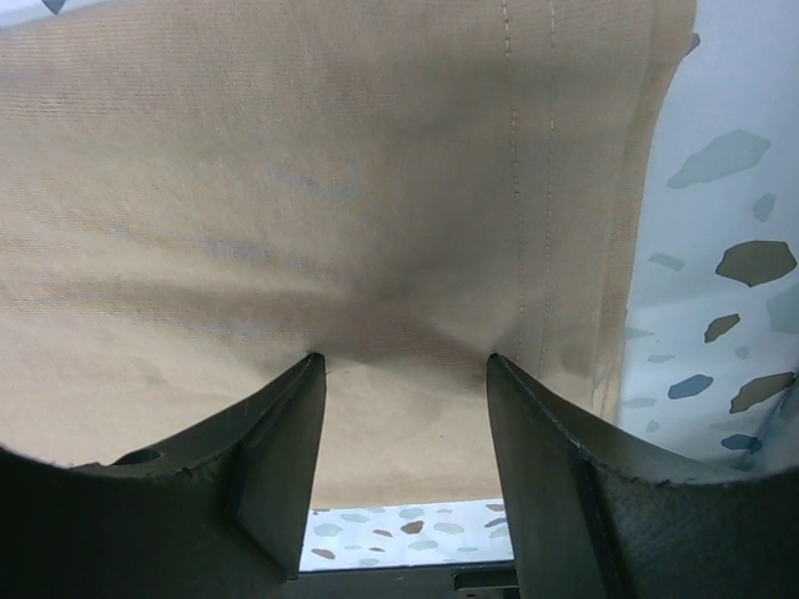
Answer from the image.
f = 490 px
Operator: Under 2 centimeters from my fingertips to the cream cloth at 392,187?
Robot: no
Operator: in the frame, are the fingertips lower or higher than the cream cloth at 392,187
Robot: lower
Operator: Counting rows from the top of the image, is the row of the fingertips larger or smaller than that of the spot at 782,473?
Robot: smaller
